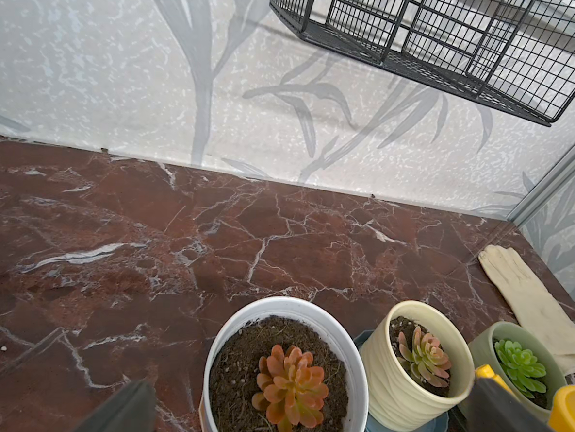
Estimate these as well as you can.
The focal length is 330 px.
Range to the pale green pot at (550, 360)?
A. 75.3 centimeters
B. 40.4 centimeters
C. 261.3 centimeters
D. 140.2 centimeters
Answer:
B
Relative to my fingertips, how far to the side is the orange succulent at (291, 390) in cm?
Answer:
left: 1.3 centimeters
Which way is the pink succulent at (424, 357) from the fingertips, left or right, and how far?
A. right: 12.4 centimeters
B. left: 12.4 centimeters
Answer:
A
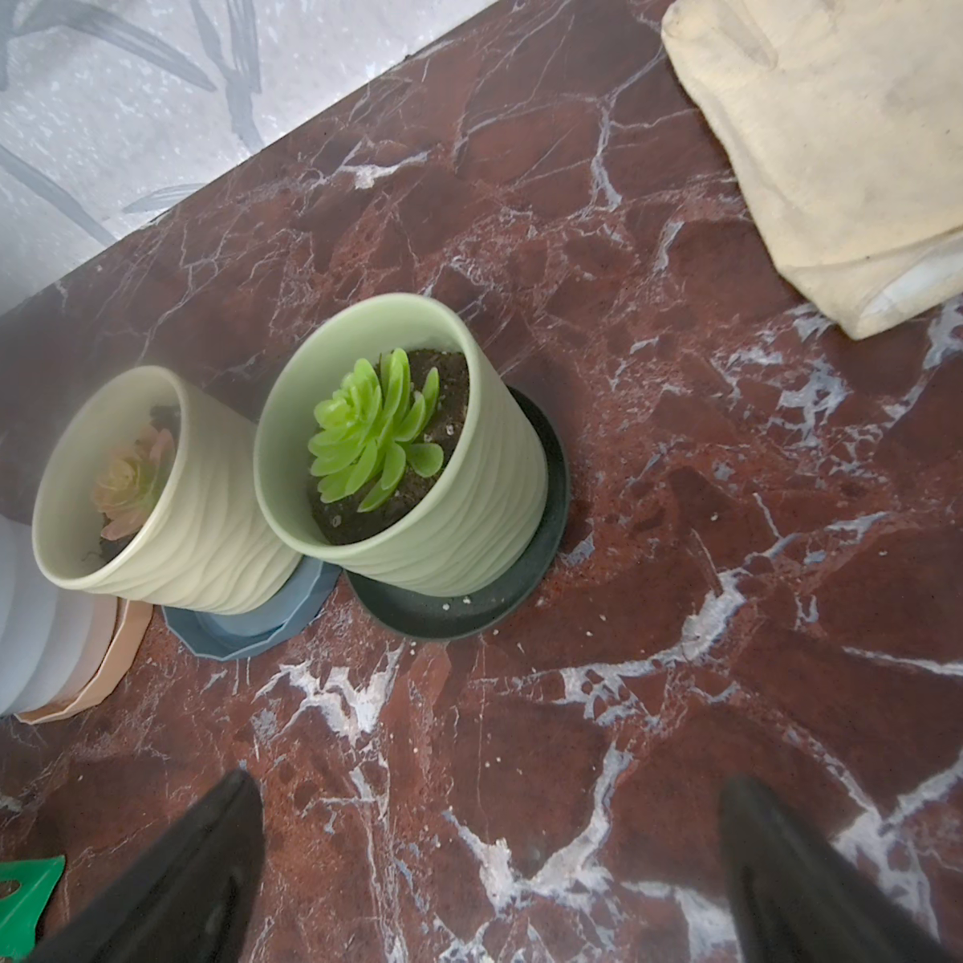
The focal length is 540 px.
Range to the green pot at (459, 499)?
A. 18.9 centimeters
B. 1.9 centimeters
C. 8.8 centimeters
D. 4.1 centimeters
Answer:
A
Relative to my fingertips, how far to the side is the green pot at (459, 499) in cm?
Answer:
left: 1.1 centimeters
